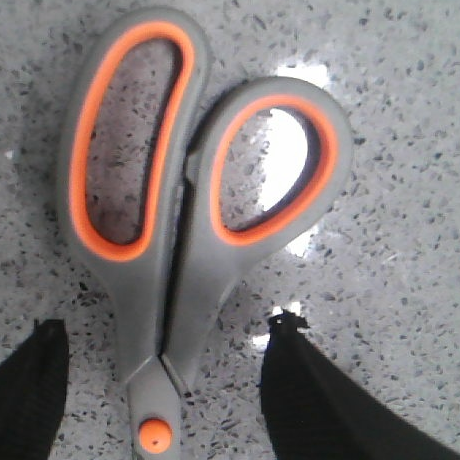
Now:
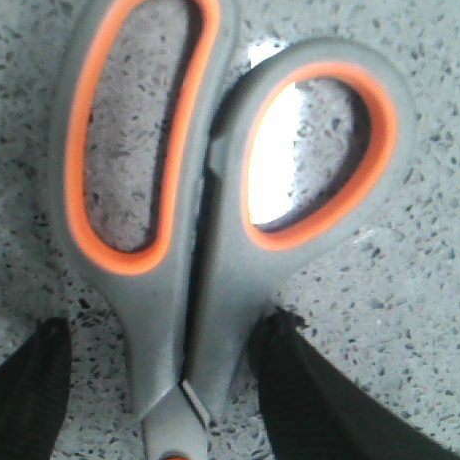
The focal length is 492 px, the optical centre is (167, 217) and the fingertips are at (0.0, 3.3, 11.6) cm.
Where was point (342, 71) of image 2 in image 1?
[293, 102]
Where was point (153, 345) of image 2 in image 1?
[137, 322]
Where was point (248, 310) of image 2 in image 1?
[217, 295]
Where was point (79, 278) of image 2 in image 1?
[80, 265]
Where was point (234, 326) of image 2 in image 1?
[204, 308]
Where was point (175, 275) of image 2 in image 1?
[156, 263]
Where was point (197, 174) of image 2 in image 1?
[175, 181]
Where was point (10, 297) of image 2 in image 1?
[23, 278]
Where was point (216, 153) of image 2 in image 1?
[191, 165]
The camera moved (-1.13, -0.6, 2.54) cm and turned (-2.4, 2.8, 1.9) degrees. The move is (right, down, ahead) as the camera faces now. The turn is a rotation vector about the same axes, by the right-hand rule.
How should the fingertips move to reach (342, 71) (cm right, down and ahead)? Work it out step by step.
In image 1: (293, 102)
Lens distortion: small
With the camera's turn undone = (293, 102) rotated by (2.4, -2.8, -1.9) degrees = (265, 78)
Parallax in x = 265 - 342 = -77 px
Pixels from centre = 265 - 167 = 98 px
Depth = (focal length * move right - pixels from centre * move ahead) / parallax = (492 * (-1.13) - 98 * 2.54) / (-77) = (-555.96 - 248.92) / (-77) = -804.88 / (-77) = 10.5 cm
Right of the camera = (x - centre x) * depth / focal length = (342 - 167) * 10.5 / 492 = 3.7 cm
Down from the camera = (y - centre y) * depth / focal length = (71 - 217) * 10.5 / 492 = -3.1 cm
Offset = (right, down, depth) - fingertips = (3.7, -3.1, 10.5) - (0.0, 3.3, 11.6) = (3.7, -6.4, -1.1) cm
Between the fingers? no
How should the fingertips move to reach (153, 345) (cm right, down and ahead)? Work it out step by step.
In image 1: (137, 322)
Lens distortion: small
With the camera's turn undone = (137, 322) rotated by (2.4, -2.8, -1.9) degrees = (116, 302)
Parallax in y = 302 - 345 = -43 px
Pixels from centre = 302 - 217 = 85 px
Depth = (focal length * move down - pixels from centre * move ahead) / parallax = (492 * (-0.6) - 85 * 2.54) / (-43) = (-295.2 - 215.9) / (-43) = -511.1 / (-43) = 11.9 cm
Right of the camera = (x - centre x) * depth / focal length = (153 - 167) * 11.9 / 492 = -0.3 cm
Down from the camera = (y - centre y) * depth / focal length = (345 - 217) * 11.9 / 492 = 3.1 cm
Offset = (right, down, depth) - fingertips = (-0.3, 3.1, 11.9) - (0.0, 3.3, 11.6) = (-0.3, -0.2, 0.3) cm
Between the fingers? yes
